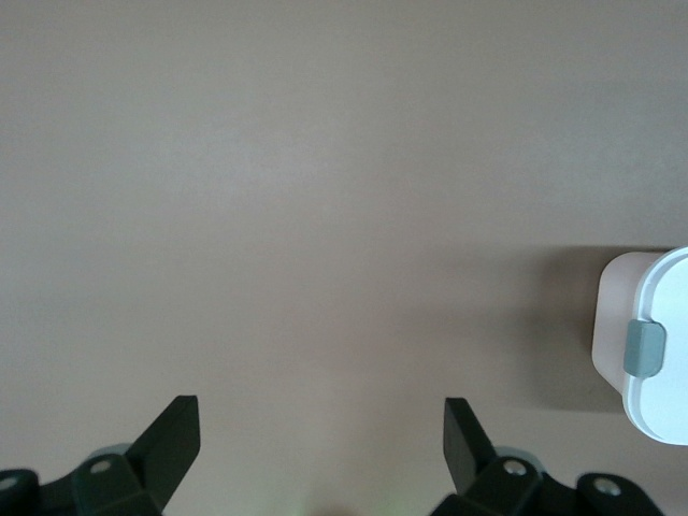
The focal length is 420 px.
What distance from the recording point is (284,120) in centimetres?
61.6

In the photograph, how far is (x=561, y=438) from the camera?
0.657 meters

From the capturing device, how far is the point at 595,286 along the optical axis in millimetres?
619

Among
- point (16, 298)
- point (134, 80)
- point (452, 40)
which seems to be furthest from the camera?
point (16, 298)

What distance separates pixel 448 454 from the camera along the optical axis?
0.143m

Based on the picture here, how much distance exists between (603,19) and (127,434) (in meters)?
0.973

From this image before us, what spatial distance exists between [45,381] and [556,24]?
973mm

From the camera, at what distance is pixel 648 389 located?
47.8cm

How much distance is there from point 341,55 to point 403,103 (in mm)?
113

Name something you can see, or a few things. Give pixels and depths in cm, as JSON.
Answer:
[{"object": "box", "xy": [645, 344], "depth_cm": 46.6}]

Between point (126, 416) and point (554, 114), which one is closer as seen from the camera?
point (554, 114)

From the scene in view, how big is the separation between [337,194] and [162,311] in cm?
33.9

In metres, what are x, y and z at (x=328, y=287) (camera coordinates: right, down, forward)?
(-0.029, 0.039, 0.648)

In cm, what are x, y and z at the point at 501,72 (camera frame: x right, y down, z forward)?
(21.8, -26.9, 58.6)

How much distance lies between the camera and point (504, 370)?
64.8 centimetres

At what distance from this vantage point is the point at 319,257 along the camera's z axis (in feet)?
2.106

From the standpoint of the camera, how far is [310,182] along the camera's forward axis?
626mm

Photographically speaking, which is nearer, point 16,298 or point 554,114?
point 554,114
